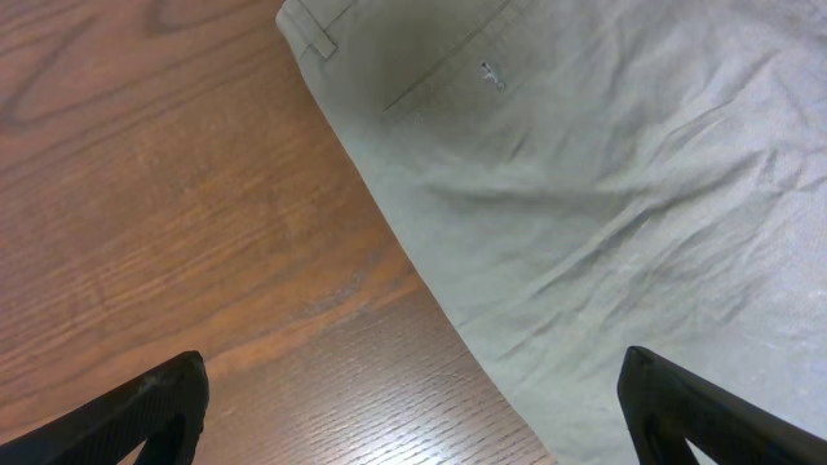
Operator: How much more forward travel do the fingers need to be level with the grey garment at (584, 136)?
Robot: 0.181 m.
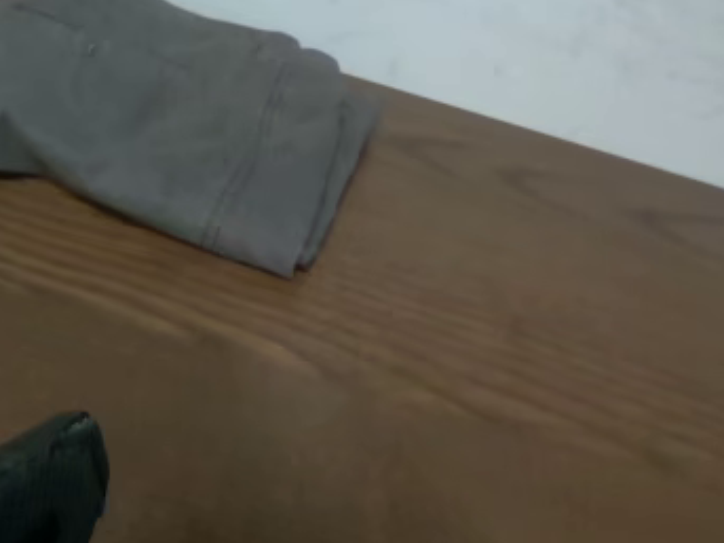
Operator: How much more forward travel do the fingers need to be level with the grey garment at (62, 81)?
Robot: 0.319 m.
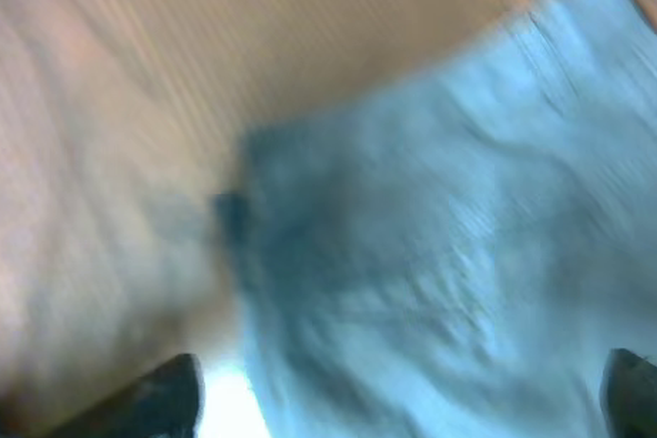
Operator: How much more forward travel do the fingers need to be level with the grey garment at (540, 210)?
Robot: 0.137 m.
